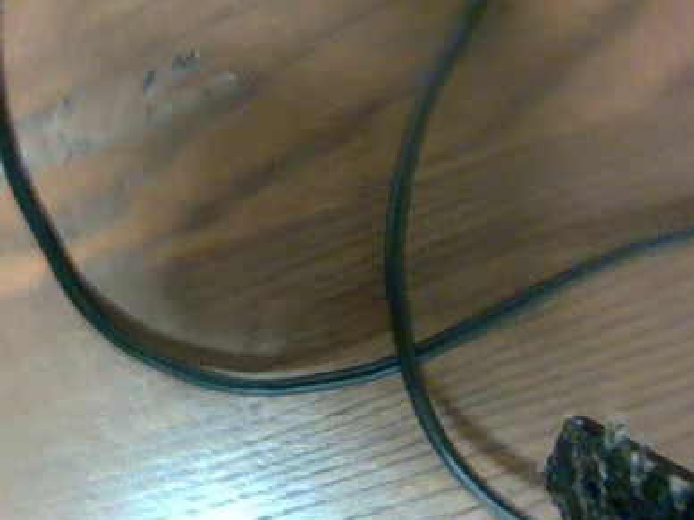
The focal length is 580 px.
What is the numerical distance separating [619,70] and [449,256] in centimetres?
6.9

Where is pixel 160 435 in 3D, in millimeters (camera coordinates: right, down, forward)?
(-53, 50, 157)

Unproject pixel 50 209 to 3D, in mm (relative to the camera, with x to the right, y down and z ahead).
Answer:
(-88, -15, 161)

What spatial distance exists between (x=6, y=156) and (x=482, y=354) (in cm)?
14.9

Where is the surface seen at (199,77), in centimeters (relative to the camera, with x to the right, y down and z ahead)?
(-4.3, -5.4, 16.7)

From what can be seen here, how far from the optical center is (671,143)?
17.2cm

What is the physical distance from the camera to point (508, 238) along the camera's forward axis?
0.167 meters

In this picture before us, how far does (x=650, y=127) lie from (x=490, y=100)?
0.139ft

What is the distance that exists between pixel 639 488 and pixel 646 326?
96 mm

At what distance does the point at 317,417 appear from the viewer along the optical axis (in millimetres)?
160

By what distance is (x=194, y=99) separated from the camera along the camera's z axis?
0.166 metres

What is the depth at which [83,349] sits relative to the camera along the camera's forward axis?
0.518ft

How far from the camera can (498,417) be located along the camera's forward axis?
0.162 meters

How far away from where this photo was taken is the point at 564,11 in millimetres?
174

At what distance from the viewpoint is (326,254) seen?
0.539ft

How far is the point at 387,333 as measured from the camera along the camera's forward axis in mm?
163

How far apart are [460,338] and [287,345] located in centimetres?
4.7

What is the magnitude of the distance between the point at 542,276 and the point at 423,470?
6.2cm
